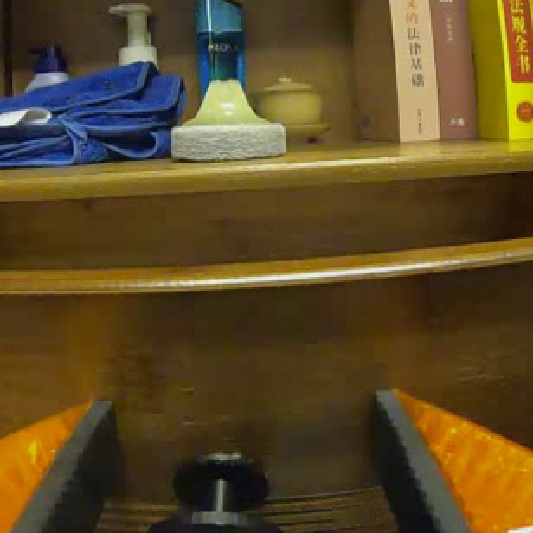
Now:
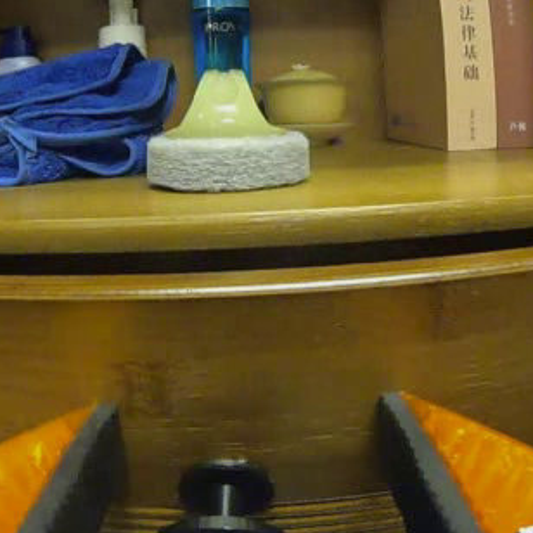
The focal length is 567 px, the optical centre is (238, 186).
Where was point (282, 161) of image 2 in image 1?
[266, 140]
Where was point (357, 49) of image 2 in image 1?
[332, 63]
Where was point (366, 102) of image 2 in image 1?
[340, 107]
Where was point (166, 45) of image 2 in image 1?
[176, 62]
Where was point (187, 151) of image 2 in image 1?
[199, 133]
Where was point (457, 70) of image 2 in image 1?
[407, 78]
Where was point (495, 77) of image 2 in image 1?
[437, 82]
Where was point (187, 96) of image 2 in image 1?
[196, 101]
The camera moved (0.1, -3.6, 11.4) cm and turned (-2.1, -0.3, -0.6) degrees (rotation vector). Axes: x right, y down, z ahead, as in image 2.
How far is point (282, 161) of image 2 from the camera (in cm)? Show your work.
Match in image 1: (266, 140)
Lens distortion: too large to triangulate
Depth by eye ~ 26.2 cm
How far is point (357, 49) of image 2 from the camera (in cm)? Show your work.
Match in image 1: (332, 63)
Lens distortion: too large to triangulate
Depth by eye ~ 55.9 cm
